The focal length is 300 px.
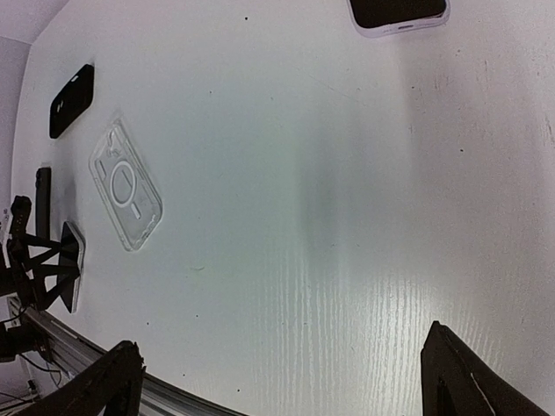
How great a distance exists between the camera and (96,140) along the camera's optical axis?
0.35 metres

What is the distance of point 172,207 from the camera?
11.08 inches

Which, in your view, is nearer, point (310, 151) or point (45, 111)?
point (310, 151)

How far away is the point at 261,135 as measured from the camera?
0.773 ft

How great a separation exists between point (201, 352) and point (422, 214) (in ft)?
0.77

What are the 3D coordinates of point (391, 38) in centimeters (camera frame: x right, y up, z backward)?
(8.3, 12.4, -18.6)

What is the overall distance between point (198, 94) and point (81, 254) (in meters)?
0.29

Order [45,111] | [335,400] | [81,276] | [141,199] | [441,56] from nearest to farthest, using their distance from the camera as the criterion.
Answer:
[441,56], [335,400], [141,199], [81,276], [45,111]

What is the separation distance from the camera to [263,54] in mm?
235

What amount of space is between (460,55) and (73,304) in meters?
0.57

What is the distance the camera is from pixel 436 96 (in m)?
0.17

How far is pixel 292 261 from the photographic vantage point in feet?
0.73

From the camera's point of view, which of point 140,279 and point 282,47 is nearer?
point 282,47

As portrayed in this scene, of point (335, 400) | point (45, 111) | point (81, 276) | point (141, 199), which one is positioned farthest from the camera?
point (45, 111)

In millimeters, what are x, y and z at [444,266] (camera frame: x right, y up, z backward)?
(109, -38, -174)

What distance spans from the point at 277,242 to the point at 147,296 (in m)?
0.17

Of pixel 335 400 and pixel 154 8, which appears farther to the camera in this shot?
pixel 154 8

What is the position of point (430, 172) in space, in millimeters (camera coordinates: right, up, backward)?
(100, 23, -179)

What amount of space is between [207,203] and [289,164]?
0.276ft

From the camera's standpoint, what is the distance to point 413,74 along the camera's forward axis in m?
0.18

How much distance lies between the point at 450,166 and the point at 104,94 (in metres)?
0.41

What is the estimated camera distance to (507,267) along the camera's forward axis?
15.4cm

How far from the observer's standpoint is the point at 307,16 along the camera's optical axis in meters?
0.21
